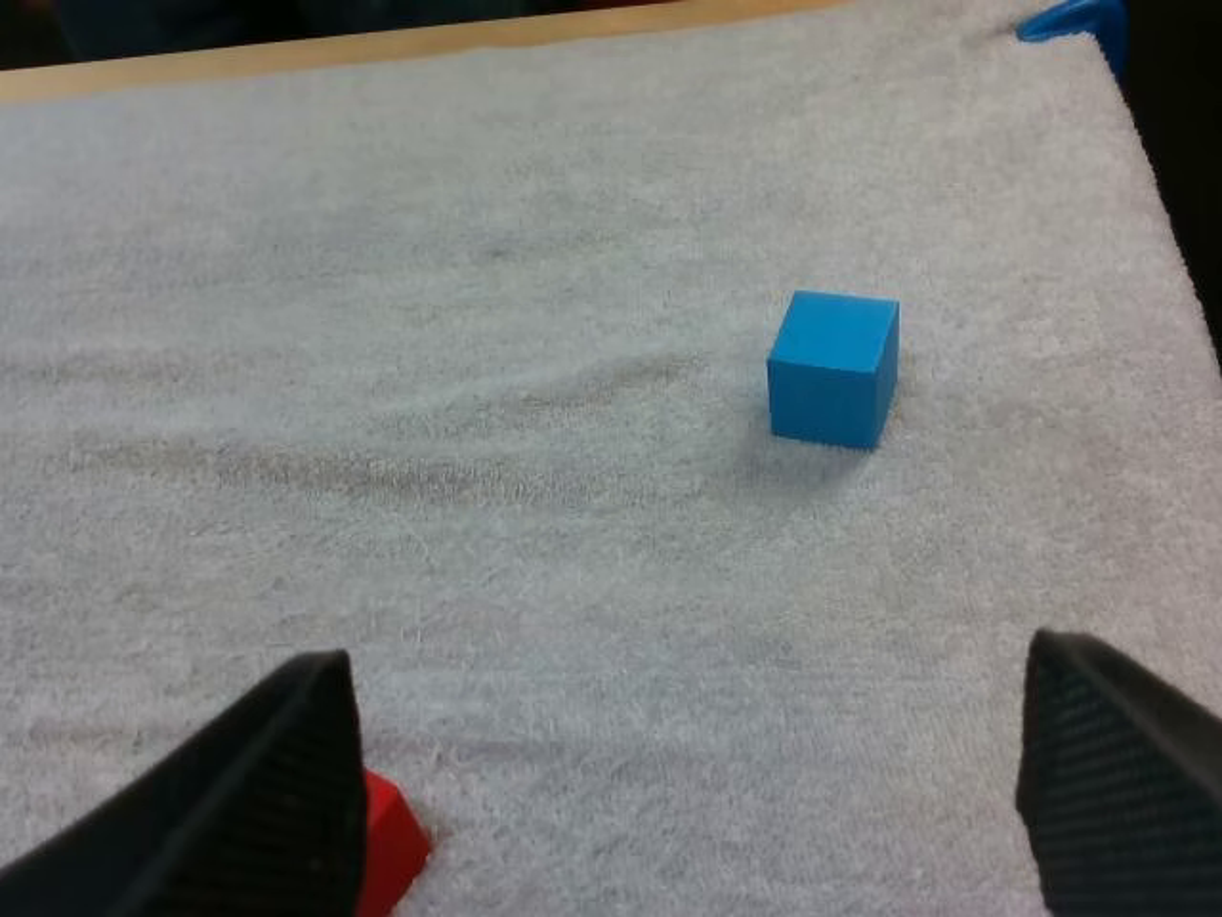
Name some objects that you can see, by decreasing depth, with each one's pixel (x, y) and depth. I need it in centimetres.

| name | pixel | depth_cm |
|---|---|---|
| gray cloth | [445, 373] | 49.3 |
| blue cube | [833, 358] | 41.2 |
| red cube | [398, 849] | 32.9 |

